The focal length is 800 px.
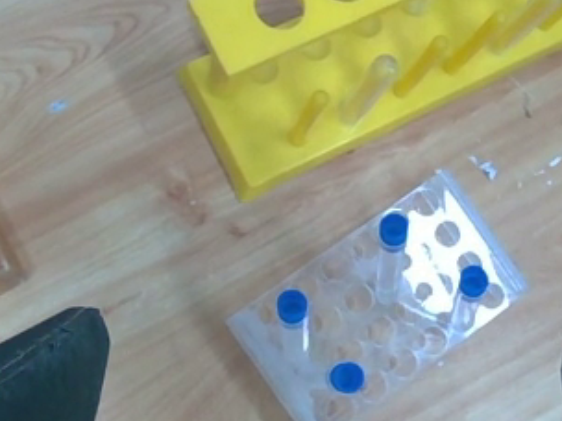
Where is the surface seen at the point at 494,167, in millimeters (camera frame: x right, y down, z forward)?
(120, -24, 442)

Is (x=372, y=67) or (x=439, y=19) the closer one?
(x=372, y=67)

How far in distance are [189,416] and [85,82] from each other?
0.178 meters

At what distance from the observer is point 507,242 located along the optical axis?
434mm

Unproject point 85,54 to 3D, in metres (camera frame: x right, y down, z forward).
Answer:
(-0.100, -0.081, 0.423)

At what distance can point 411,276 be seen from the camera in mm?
399

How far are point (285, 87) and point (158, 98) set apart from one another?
67 millimetres

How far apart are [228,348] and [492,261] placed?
5.52 inches

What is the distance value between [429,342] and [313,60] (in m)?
0.159

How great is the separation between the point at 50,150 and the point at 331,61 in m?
0.151

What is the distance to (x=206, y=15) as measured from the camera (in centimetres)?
33.9

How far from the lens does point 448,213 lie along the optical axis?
15.79 inches

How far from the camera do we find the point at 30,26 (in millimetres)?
422

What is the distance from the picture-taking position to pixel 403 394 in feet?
1.351

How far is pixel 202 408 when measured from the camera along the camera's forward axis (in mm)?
398

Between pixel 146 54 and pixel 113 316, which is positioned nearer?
pixel 113 316

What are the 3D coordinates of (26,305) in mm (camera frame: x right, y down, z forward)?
(-123, 47, 396)

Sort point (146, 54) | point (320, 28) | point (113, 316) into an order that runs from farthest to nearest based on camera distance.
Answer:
point (146, 54), point (113, 316), point (320, 28)

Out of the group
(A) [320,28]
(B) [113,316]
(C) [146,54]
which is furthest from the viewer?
(C) [146,54]

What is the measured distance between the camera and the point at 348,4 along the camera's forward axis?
349 mm

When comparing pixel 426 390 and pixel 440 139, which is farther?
pixel 440 139

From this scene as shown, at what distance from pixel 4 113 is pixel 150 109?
0.236 feet

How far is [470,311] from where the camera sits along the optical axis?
0.379 meters
